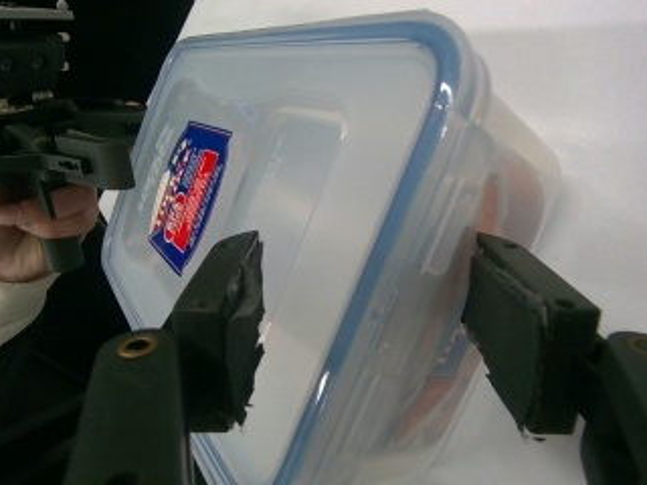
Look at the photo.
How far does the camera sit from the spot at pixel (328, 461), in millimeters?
97 millimeters
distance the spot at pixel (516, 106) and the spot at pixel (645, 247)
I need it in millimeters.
68 millimeters
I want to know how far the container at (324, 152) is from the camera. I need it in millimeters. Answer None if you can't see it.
113 millimeters
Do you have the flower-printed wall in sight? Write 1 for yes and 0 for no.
0
